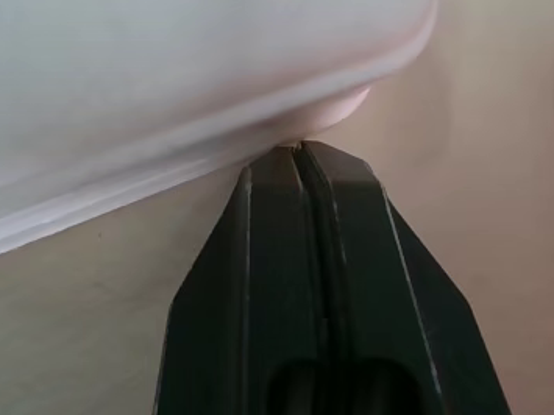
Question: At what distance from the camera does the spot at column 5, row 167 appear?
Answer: Maybe 7.3 centimeters.

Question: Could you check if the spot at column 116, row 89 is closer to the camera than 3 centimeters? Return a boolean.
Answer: false

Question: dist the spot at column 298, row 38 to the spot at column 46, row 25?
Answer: 3.3 centimeters

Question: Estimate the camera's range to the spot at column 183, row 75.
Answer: It's 7.9 centimeters away.

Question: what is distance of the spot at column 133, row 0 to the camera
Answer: It's 7.9 centimeters away.

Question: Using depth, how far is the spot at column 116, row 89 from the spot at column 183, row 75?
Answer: Looks like 0.9 centimeters.

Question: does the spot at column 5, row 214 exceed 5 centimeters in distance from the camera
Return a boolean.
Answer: true

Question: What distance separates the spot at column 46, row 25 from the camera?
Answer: 7.6 centimeters.

